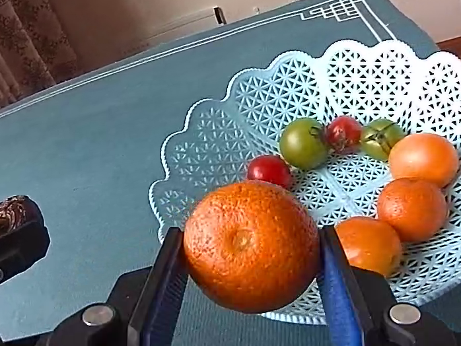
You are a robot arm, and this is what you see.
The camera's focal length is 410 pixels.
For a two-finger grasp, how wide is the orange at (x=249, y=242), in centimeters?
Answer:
3.5 cm
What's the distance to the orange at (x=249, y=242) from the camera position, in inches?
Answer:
3.9 in
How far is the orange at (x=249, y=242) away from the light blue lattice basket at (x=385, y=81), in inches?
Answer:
8.7 in
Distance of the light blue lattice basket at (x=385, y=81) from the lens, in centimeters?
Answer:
28.4 cm
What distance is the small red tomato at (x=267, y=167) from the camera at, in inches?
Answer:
10.2 in
